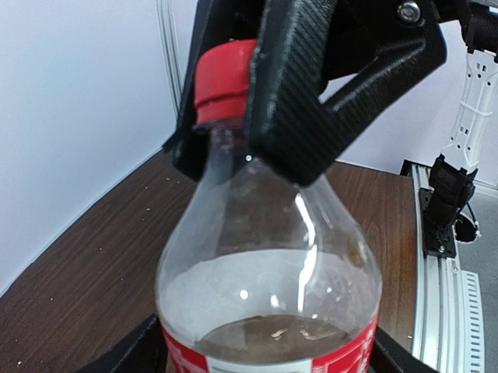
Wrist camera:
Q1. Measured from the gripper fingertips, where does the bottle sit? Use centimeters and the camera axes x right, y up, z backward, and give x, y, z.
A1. (0.2, 3.4, 4.0)

